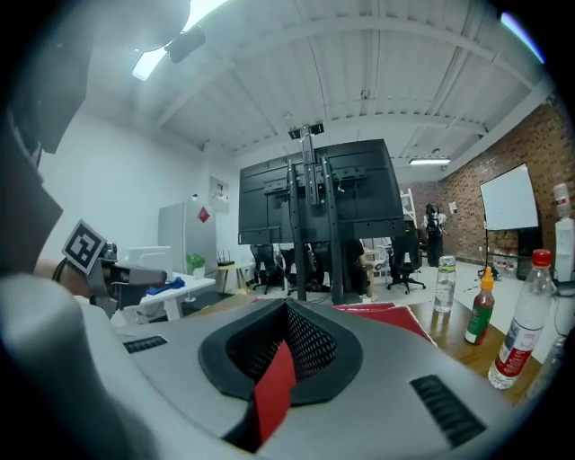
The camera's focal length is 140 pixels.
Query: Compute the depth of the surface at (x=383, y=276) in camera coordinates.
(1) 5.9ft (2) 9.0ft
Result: (2) 9.0ft
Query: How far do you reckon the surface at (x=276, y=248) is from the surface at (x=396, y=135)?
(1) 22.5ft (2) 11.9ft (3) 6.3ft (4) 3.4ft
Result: (2) 11.9ft
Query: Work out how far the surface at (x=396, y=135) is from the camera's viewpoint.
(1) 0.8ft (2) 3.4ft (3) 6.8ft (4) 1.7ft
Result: (3) 6.8ft
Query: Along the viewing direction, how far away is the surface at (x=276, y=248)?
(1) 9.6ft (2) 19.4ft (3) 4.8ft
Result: (1) 9.6ft
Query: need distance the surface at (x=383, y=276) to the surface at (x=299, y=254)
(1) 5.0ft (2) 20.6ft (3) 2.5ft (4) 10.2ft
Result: (4) 10.2ft
